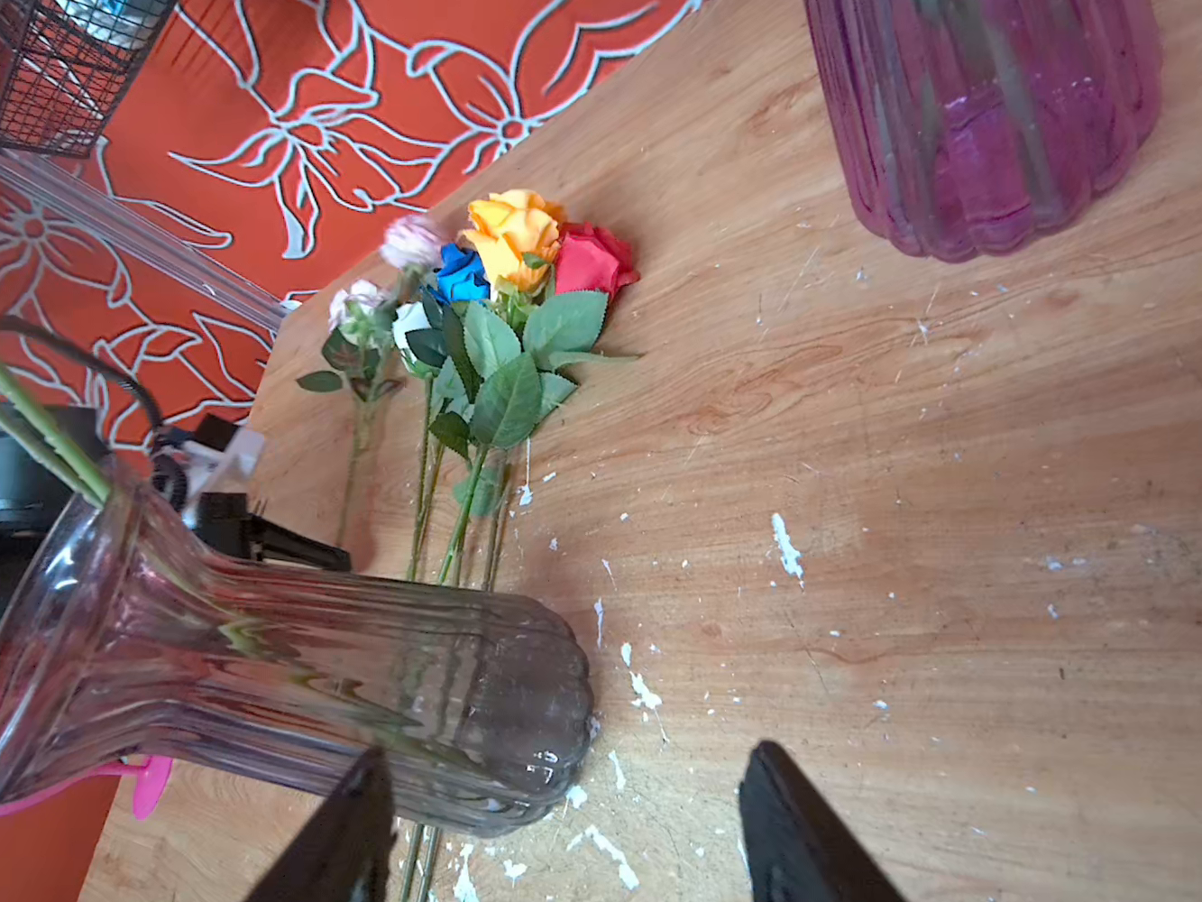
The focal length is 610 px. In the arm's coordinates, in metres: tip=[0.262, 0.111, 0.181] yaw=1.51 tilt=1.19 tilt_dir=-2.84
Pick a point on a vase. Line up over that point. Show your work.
Vase: pixel (288, 682)
Spot straight below the gripper: (901, 815)
Offset right in the image ≈ -0.140 m
Offset up in the image ≈ 0.037 m
Image right, in the arm's axes = (cos(yaw), sin(yaw)) = (cos(1.51), sin(1.51)) = (0.061, 0.998)
Image up, in the arm's axes = (-sin(yaw), cos(yaw)) = (-0.998, 0.061)
Move = offset right × image right + offset up × image up = -0.140 × (0.061, 0.998) + 0.037 × (-0.998, 0.061) = (-0.045, -0.137) m
Goal = tip + move = (0.262, 0.111) + (-0.045, -0.137) = (0.217, -0.026) m
Length of the move = √((-0.045)² + (-0.137)²) = 0.144 m
Lined up to begin with (within 0.02 m)? 0.144 ≥ 0.02, so no
